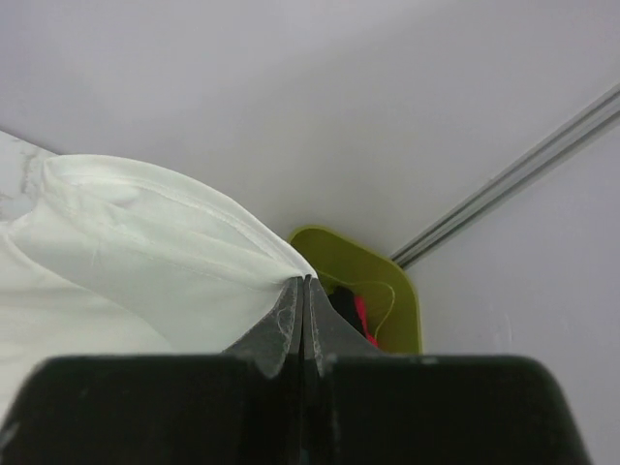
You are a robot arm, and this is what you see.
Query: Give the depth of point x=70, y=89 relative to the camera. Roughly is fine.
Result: 0.57 m
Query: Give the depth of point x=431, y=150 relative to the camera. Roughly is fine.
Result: 0.58 m
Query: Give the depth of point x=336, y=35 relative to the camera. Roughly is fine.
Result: 0.47 m
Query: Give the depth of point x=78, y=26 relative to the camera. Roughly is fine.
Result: 0.50 m
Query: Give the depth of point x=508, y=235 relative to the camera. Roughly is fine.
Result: 0.56 m
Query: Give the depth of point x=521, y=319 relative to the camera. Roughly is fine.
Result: 0.48 m
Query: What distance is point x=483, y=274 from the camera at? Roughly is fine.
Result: 0.57 m
